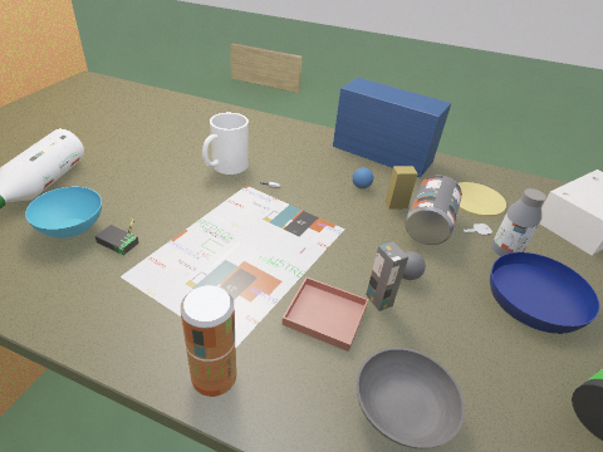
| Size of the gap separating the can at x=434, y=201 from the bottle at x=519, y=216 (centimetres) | 6.7 cm |
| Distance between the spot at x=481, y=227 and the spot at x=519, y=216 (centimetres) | 10.0 cm |
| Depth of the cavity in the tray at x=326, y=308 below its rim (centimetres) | 1.3 cm |
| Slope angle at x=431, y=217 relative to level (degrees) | 89° |
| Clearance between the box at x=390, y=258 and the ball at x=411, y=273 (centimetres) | 3.6 cm |
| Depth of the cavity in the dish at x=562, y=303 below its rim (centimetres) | 2.0 cm |
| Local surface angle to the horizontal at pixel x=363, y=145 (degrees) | 90° |
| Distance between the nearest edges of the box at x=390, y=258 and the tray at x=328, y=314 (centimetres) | 1.0 cm |
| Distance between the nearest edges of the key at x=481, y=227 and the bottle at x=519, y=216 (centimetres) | 1.5 cm |
